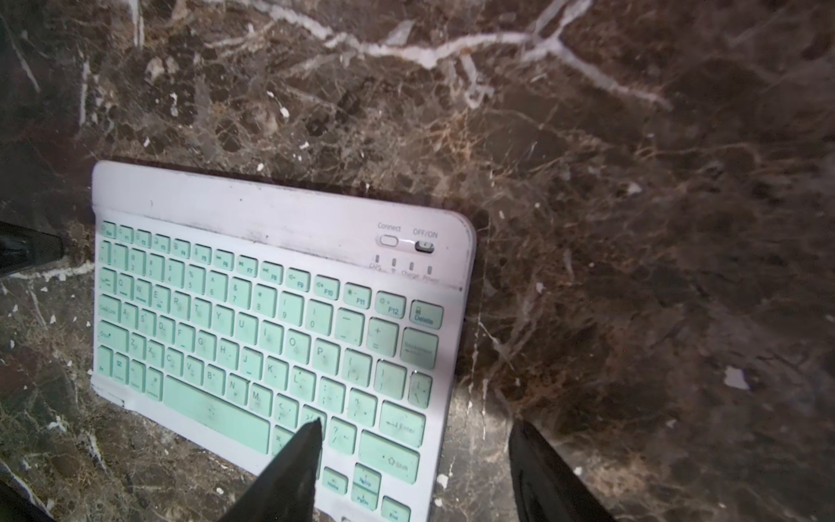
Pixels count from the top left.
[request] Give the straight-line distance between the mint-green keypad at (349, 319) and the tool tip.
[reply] 58 mm
